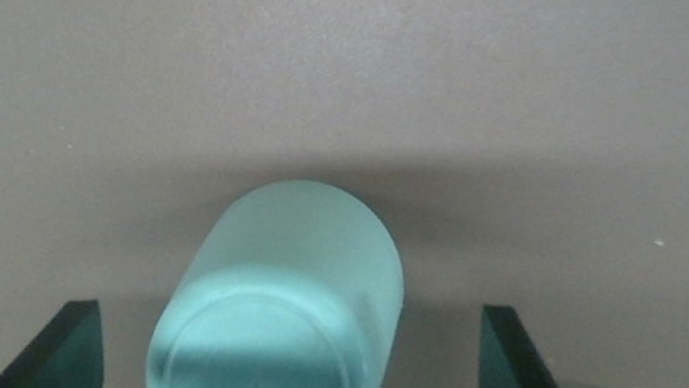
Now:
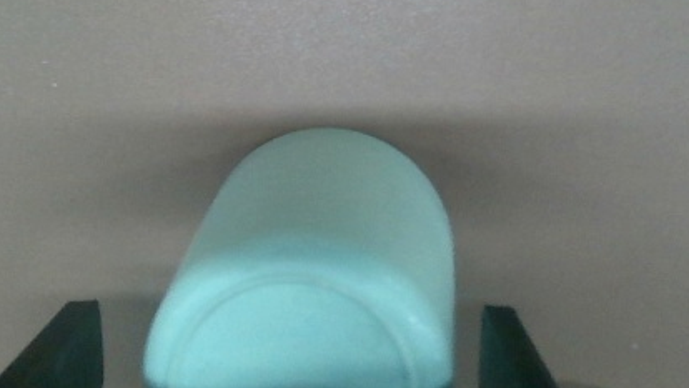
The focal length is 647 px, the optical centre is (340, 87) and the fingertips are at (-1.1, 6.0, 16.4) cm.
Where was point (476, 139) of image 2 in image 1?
[416, 186]
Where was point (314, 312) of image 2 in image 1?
[269, 324]
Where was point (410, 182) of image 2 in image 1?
[358, 223]
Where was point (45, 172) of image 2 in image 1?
[62, 217]
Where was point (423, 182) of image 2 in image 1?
[373, 221]
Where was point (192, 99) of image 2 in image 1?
[182, 157]
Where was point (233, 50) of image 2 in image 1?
[215, 117]
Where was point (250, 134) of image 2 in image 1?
[233, 185]
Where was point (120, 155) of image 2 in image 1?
[125, 203]
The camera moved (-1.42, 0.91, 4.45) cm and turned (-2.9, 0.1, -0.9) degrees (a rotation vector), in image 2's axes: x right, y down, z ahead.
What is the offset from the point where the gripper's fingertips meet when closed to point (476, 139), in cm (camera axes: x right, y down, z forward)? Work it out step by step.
In image 1: (416, 186)
Lens distortion: small
Corrected for the turn = (416, 186) rotated by (2.9, -0.1, 0.9) degrees = (413, 154)
Shift in x = 413 − 476 = -63 px
Pixels from centre = 413 − 340 = 73 px
Depth = (focal length × move right − pixels from centre × move ahead) / shift = (647 × (-1.42) − 73 × 4.45) / (-63) = (-918.74 − 324.85) / (-63) = -1243.59 / (-63) = 19.7 cm
Right of the camera = (x − centre x) × depth / focal length = (476 − 340) × 19.7 / 647 = 4.1 cm
Down from the camera = (y − centre y) × depth / focal length = (139 − 87) × 19.7 / 647 = 1.6 cm
From the fingertips = (right, down, depth) − fingertips = (4.1, 1.6, 19.7) − (-1.1, 6.0, 16.4) = (5.2, -4.4, 3.3) cm
If I closed now, would that point be between the fingertips? no
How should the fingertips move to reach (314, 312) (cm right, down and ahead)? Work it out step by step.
In image 1: (269, 324)
Lens distortion: small
Corrected for the turn = (269, 324) rotated by (2.9, -0.1, 0.9) degrees = (266, 286)
Shift in x = 266 − 314 = -48 px
Pixels from centre = 266 − 340 = -74 px
Depth = (focal length × move right − pixels from centre × move ahead) / shift = (647 × (-1.42) − (-74) × 4.45) / (-48) = (-918.74 − (-329.3)) / (-48) = -589.44 / (-48) = 12.3 cm
Right of the camera = (x − centre x) × depth / focal length = (314 − 340) × 12.3 / 647 = -0.5 cm
Down from the camera = (y − centre y) × depth / focal length = (312 − 87) × 12.3 / 647 = 4.3 cm
From the fingertips = (right, down, depth) − fingertips = (-0.5, 4.3, 12.3) − (-1.1, 6.0, 16.4) = (0.6, -1.7, -4.1) cm
If I closed now, would that point be between the fingertips? no
